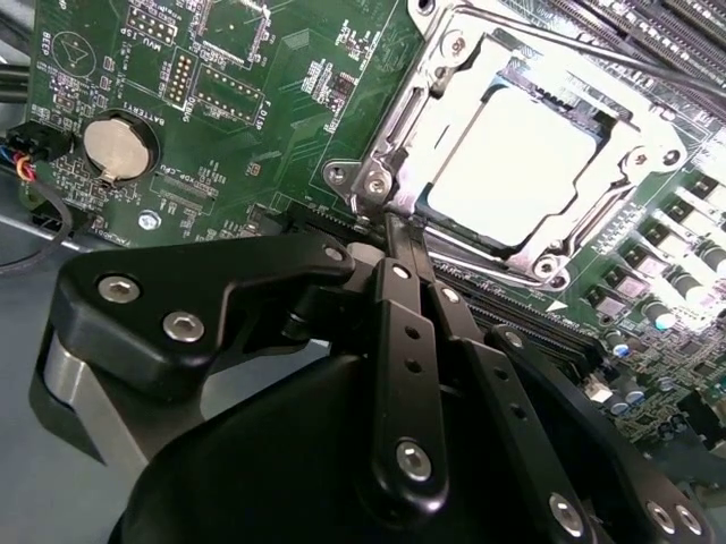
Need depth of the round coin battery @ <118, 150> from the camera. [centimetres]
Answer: 14.0 cm
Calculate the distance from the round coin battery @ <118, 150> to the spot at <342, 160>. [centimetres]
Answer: 7.0 cm
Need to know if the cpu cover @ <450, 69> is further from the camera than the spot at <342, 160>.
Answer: no
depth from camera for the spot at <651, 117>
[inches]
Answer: 5.4 in
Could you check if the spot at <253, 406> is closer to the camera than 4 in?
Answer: yes
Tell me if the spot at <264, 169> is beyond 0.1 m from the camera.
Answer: yes
